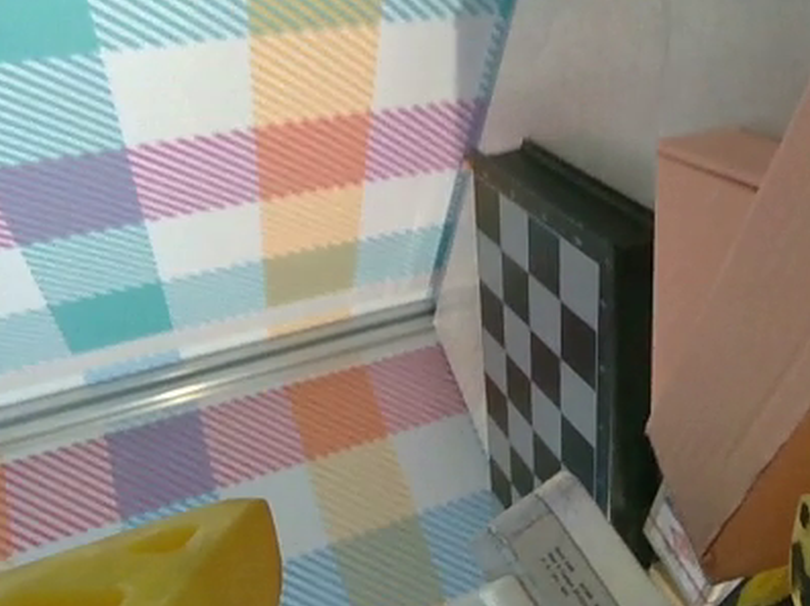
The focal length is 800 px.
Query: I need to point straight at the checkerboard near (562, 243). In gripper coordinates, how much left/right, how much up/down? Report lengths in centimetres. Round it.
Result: Right: 2 centimeters; down: 13 centimeters.
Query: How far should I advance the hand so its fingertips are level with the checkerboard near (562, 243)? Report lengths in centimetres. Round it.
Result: 33 centimeters.
